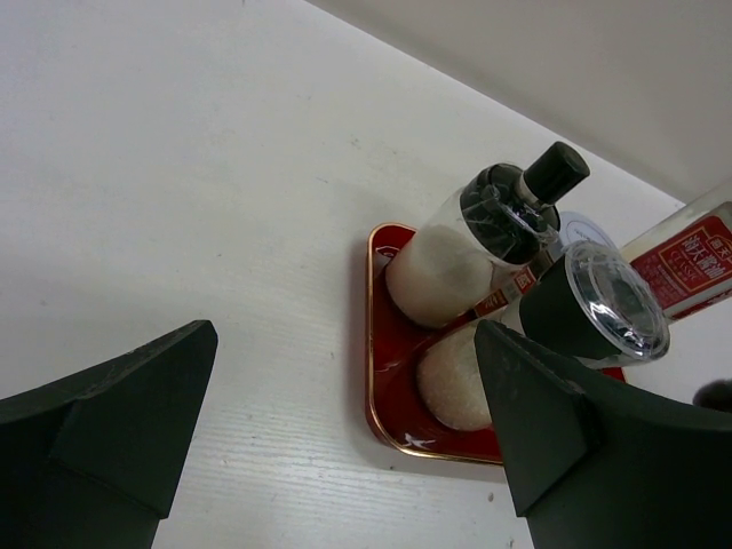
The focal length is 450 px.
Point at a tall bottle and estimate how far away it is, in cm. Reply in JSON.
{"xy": [492, 228], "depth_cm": 24.2}
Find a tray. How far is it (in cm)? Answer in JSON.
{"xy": [397, 416], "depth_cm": 27.1}
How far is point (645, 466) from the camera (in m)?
0.063
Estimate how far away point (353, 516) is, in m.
0.231
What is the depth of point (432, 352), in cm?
28.5
